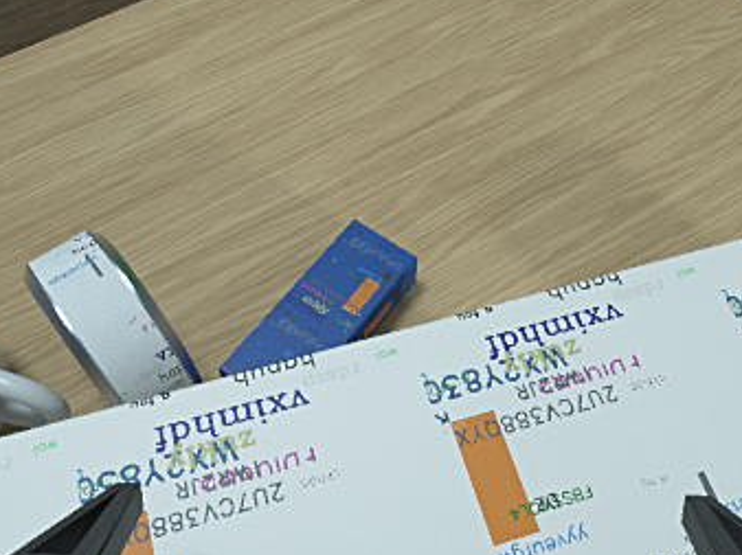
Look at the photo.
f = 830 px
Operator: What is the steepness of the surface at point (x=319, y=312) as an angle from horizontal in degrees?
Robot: 0
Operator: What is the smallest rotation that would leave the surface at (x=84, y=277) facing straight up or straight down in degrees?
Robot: 4
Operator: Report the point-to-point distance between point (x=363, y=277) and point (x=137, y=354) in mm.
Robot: 114
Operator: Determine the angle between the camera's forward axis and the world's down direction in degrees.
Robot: 30
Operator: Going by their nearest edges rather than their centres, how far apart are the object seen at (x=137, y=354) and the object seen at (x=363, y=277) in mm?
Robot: 9
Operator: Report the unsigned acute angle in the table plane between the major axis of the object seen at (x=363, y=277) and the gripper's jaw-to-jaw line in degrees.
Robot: 56
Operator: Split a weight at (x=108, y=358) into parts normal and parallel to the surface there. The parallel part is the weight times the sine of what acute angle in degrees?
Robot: 40
